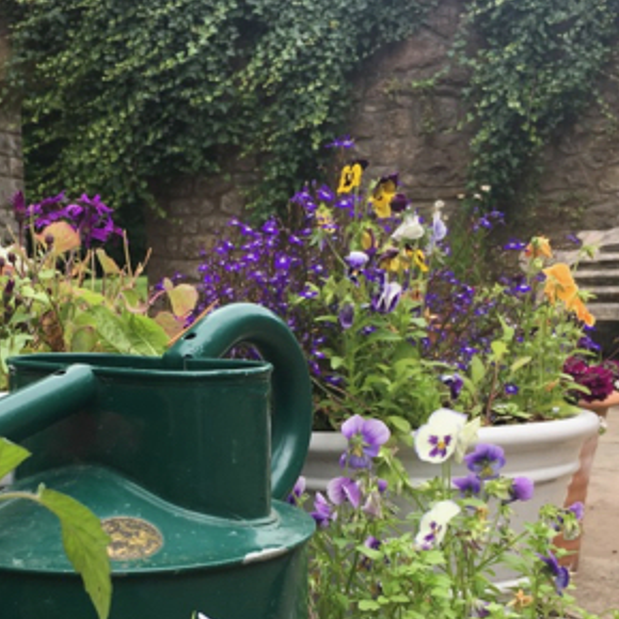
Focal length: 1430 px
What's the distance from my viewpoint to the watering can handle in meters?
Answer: 0.841
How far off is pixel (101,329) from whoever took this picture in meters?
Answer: 1.053
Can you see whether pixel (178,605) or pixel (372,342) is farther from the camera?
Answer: pixel (372,342)
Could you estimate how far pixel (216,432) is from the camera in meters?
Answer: 0.719
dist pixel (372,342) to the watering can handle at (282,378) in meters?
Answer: 0.470
